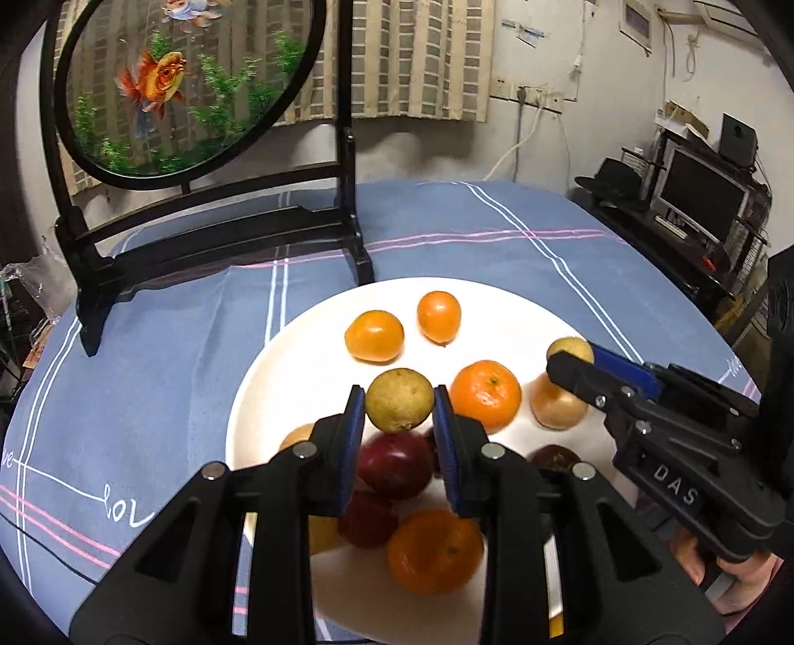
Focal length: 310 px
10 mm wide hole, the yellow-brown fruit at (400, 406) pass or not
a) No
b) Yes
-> a)
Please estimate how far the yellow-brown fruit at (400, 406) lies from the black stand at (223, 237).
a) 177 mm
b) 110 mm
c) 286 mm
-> c)
